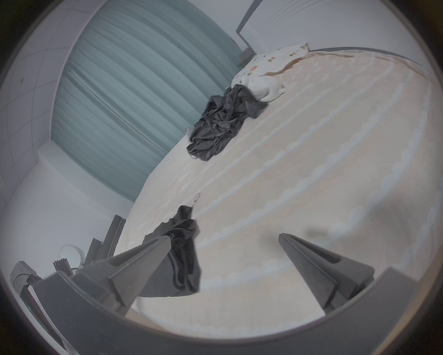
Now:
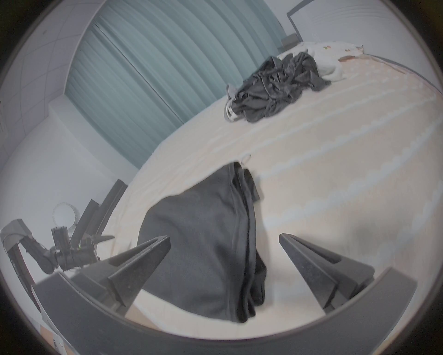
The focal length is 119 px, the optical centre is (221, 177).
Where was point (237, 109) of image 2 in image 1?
[192, 153]
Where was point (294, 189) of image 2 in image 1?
[217, 220]
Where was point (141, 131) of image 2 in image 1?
[129, 166]
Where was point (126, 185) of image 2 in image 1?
[124, 219]
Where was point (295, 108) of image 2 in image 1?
[233, 143]
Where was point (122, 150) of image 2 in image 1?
[115, 186]
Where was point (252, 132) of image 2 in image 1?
[204, 171]
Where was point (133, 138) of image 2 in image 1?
[123, 174]
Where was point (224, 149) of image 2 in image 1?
[187, 188]
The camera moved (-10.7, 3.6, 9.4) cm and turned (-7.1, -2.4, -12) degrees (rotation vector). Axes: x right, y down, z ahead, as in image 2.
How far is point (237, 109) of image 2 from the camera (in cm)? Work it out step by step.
Match in image 1: (192, 153)
Lens distortion: too large to triangulate
Depth: about 31.5 cm
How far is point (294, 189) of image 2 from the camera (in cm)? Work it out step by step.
Match in image 1: (217, 220)
Lens distortion: too large to triangulate
Depth: about 14.0 cm
